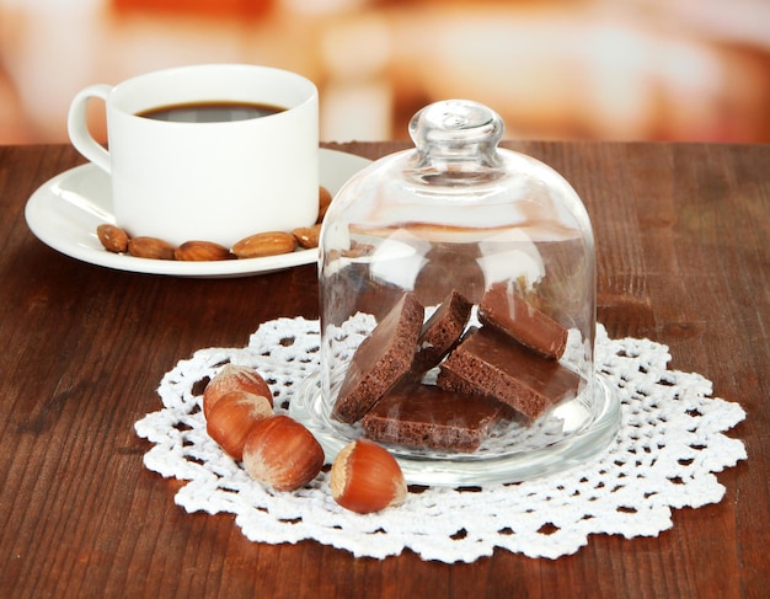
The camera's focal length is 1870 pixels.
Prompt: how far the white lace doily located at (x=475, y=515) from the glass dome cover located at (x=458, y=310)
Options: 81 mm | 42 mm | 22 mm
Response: 81 mm

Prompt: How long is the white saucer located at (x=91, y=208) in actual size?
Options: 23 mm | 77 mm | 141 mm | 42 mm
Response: 141 mm

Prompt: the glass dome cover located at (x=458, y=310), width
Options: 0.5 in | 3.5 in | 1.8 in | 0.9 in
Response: 3.5 in

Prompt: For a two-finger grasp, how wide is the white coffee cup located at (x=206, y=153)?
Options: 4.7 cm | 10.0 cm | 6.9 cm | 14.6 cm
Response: 6.9 cm

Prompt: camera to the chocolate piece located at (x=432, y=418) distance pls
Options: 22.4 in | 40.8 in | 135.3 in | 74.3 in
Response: 22.4 in

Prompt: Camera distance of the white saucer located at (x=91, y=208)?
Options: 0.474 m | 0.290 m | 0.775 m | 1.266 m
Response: 0.775 m

